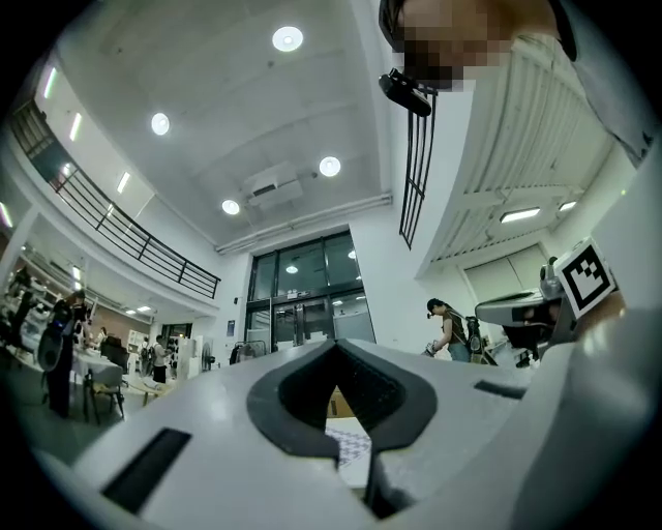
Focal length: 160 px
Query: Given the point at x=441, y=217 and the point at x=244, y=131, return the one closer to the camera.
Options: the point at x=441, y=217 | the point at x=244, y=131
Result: the point at x=441, y=217
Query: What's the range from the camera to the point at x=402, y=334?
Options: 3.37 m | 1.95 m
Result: 3.37 m
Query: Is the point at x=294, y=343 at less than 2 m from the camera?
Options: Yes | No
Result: No
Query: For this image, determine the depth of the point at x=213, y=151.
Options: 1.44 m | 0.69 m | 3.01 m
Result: 3.01 m
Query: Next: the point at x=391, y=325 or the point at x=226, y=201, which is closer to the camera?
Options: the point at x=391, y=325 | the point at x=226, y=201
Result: the point at x=391, y=325
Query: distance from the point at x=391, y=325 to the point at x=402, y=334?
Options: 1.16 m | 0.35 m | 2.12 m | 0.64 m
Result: 0.35 m
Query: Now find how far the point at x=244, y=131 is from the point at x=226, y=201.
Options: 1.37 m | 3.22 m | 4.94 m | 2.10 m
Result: 2.10 m
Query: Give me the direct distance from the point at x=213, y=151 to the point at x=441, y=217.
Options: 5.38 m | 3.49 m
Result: 5.38 m
